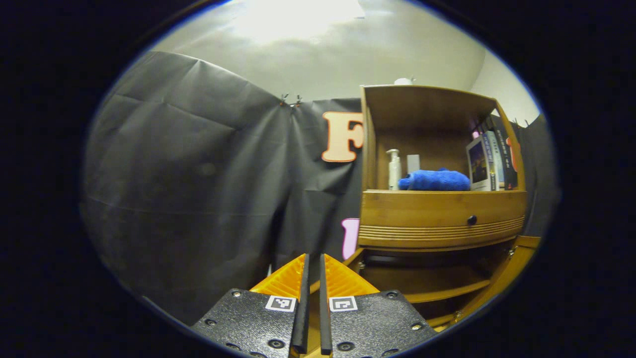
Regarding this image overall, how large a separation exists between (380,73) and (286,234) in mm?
1134

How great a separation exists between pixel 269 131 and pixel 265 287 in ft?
2.623

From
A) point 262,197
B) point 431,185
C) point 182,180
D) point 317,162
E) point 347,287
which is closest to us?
point 347,287

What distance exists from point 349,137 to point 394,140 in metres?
0.232

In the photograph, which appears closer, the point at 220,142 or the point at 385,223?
the point at 385,223

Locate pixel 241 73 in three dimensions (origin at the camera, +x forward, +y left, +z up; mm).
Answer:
(891, 626, 992)

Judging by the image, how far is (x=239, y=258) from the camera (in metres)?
0.514

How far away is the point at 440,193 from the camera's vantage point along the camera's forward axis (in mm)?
270

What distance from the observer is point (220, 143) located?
1.705 ft

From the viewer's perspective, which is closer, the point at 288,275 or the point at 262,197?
the point at 288,275

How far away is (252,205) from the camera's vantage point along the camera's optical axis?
1.977 feet

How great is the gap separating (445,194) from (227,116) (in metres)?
0.795

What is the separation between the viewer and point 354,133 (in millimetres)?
765

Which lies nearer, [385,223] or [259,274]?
[385,223]

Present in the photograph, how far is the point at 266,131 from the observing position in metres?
0.732

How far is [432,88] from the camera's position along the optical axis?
1.075 ft

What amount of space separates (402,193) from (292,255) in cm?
60.7

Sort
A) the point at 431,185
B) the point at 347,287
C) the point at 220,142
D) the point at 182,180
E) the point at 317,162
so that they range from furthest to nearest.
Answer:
1. the point at 317,162
2. the point at 220,142
3. the point at 182,180
4. the point at 431,185
5. the point at 347,287

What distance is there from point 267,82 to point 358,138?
0.851 meters

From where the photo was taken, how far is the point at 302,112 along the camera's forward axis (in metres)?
0.885

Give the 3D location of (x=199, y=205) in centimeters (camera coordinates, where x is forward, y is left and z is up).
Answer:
(43.3, 41.3, -9.7)

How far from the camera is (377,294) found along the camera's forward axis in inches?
2.41

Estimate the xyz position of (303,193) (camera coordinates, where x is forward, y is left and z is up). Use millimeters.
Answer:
(766, 72, -67)
